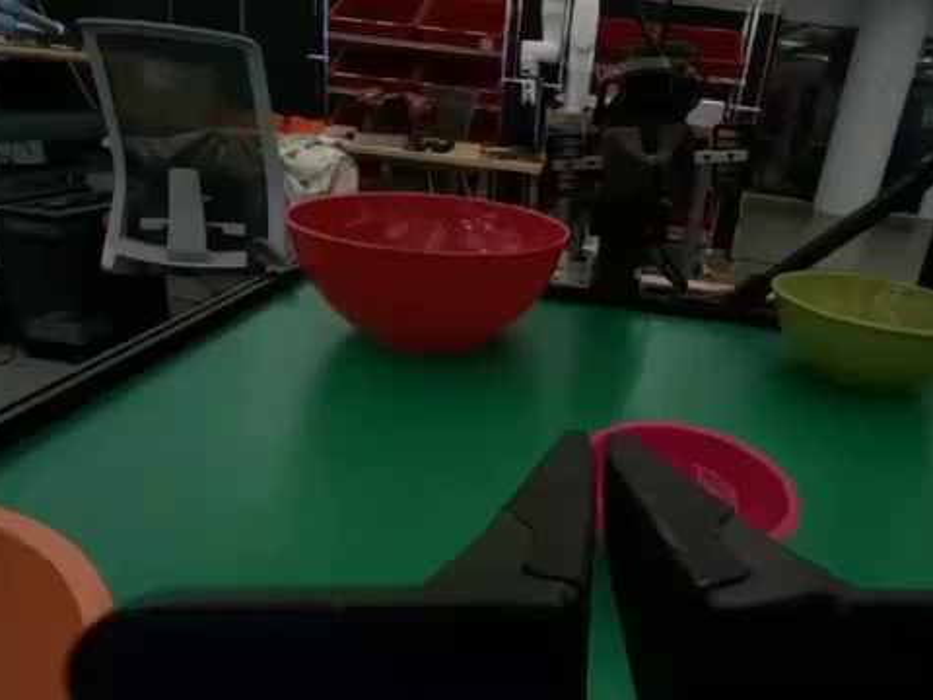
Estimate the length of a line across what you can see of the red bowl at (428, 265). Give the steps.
True span: about 20.4 cm
Edges: (306, 272), (551, 272)
Span in pixels = 551 - 306 = 245 px
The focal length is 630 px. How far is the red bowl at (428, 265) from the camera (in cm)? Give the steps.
Depth = focal length * true span / span in pixels = 630 * 20.4 / 245 = 52.5 cm
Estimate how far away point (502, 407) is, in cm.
49.9
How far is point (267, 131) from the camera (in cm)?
178.9
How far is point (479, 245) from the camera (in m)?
0.678
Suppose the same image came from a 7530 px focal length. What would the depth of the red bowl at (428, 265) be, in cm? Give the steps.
Depth = focal length * true span / span in pixels = 7530 * 20.4 / 245 = 627.0 cm
